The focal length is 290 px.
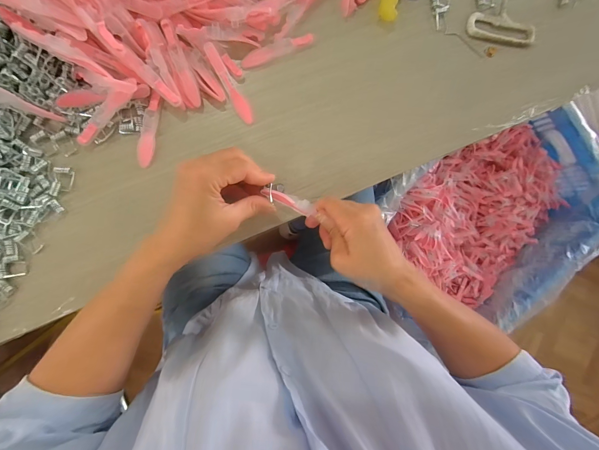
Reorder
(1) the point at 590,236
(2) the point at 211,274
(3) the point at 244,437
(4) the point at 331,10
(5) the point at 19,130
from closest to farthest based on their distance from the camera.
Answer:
(3) the point at 244,437 < (5) the point at 19,130 < (4) the point at 331,10 < (2) the point at 211,274 < (1) the point at 590,236

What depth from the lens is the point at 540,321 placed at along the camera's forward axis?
117.7 centimetres

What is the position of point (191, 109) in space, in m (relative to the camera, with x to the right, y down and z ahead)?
(-0.109, -0.116, 0.290)

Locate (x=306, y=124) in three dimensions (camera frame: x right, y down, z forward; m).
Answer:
(0.007, -0.109, 0.315)

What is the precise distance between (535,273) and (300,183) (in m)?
0.793

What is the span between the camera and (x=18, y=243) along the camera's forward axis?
269 millimetres

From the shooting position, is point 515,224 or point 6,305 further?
point 515,224

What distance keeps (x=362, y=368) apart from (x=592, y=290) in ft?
4.967

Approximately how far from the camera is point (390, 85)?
1.090 feet

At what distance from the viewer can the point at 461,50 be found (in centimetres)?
33.7

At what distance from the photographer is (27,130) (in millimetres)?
269

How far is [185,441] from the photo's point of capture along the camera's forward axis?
174 millimetres

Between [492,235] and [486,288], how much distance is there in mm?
157

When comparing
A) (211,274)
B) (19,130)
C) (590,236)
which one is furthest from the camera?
(590,236)

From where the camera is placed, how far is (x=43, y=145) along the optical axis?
0.273 m

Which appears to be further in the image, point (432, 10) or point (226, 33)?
point (432, 10)

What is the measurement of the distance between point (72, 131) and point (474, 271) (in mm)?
944

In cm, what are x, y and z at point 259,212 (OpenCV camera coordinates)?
(-3.9, -1.2, 28.0)

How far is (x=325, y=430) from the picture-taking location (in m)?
0.208

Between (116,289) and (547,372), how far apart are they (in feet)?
1.346

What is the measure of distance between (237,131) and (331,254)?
0.528 feet

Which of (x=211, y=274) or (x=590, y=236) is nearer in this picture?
(x=211, y=274)

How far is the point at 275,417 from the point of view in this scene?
7.89 inches
